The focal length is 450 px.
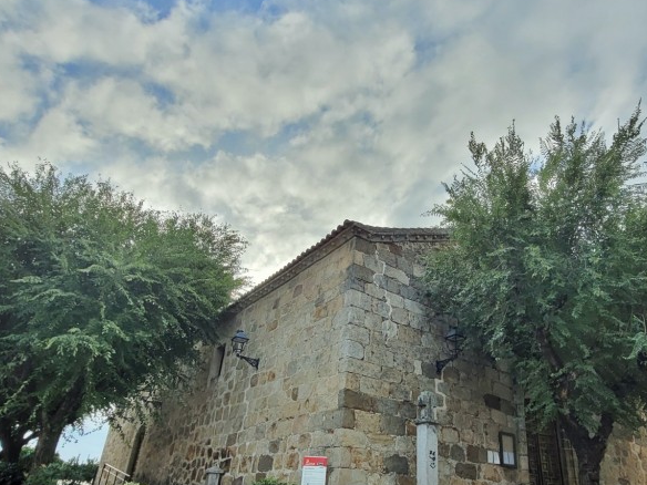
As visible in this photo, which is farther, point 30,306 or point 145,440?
point 145,440

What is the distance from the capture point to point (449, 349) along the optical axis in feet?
28.0

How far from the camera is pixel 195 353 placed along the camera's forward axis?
39.1 feet

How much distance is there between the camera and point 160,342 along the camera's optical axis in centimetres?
1060

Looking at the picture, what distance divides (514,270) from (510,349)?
1588 mm

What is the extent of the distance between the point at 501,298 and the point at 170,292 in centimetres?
678

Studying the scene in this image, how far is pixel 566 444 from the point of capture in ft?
32.0

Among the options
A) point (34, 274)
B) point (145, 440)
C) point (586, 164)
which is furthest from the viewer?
point (145, 440)

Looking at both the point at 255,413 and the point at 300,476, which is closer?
the point at 300,476

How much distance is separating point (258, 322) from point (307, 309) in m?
2.16

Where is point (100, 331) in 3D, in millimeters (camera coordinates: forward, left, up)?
(8940, 4085, -1760)

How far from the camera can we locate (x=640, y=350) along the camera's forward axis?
5.43 metres

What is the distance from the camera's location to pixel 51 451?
10377 mm

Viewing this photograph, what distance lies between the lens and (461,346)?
8314mm

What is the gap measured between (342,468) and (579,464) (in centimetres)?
404

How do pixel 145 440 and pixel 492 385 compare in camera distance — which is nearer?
pixel 492 385

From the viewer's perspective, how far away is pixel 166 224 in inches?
436

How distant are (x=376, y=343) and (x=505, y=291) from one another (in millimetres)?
2465

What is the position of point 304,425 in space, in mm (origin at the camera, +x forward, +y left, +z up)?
(7500, 297, -3185)

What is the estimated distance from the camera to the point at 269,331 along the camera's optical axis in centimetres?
1001

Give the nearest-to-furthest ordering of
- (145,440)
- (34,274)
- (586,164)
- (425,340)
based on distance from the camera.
1. (586,164)
2. (425,340)
3. (34,274)
4. (145,440)

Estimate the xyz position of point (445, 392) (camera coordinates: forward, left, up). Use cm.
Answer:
(810, -237, -290)

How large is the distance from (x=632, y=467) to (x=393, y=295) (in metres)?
9.57
